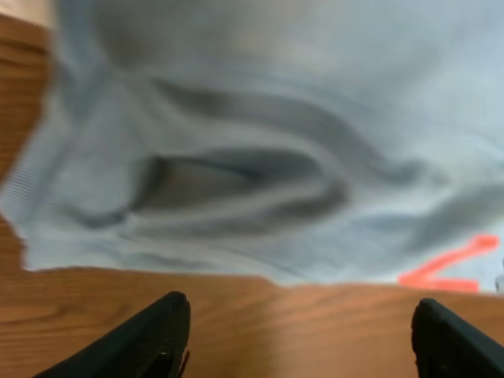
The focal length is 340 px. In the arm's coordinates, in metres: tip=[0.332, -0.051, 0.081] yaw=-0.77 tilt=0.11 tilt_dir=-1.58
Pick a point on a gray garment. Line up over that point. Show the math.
Gray garment: at (252, 147)
Going straight down, the gripper lands at: (290, 172)
Error right in the picture ≈ -0.018 m
Error up in the picture ≈ 0.012 m
Picture right, in the arm's axes = (cos(yaw), sin(yaw)) = (cos(-0.77), sin(-0.77)) = (0.718, -0.696)
Picture up, in the arm's axes = (-sin(yaw), cos(yaw)) = (0.696, 0.718)
Move = error right × picture right + error up × picture up = -0.018 × (0.718, -0.696) + 0.012 × (0.696, 0.718) = (-0.005, 0.021) m
New position = tip + move = (0.332, -0.051) + (-0.005, 0.021) = (0.327, -0.030) m
Length of the move = √((-0.005)² + 0.021²) = 0.022 m
Lined up already (within 0.02 m)? 0.022 ≥ 0.02, so no
